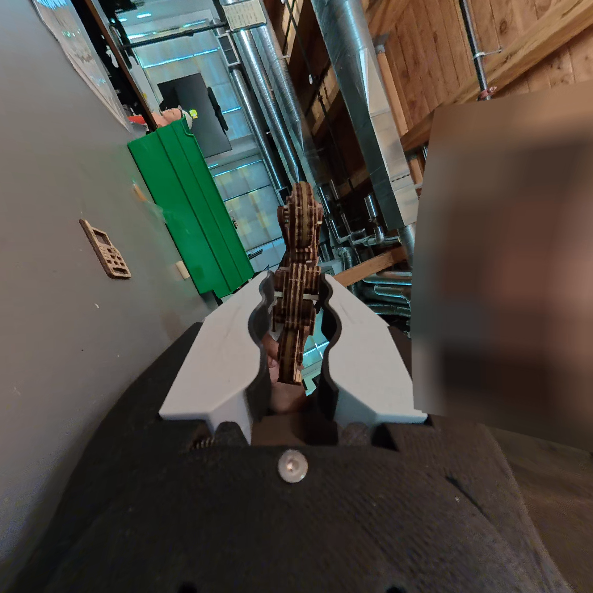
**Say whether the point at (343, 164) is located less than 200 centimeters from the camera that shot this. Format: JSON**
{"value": false}

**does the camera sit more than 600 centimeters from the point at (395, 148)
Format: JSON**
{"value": false}

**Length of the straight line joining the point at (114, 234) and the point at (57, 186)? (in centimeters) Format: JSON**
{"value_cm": 5.0}

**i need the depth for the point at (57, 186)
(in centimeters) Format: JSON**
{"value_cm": 14.7}

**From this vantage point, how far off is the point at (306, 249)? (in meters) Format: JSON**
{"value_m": 0.137}

